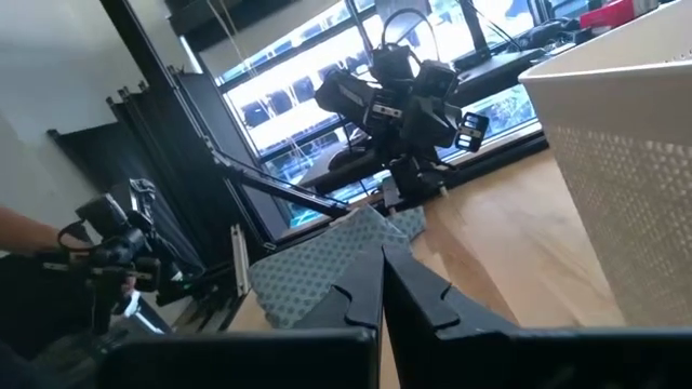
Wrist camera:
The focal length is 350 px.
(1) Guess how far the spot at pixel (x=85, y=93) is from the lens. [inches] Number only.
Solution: 108.8
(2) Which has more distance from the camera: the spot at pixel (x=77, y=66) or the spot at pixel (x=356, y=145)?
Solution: spot at pixel (x=77, y=66)
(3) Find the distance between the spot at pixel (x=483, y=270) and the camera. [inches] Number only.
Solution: 15.9
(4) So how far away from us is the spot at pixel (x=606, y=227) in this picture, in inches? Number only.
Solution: 6.6
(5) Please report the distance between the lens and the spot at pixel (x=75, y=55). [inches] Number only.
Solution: 110.7
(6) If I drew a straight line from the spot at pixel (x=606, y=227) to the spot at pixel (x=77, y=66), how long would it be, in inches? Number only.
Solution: 144.4
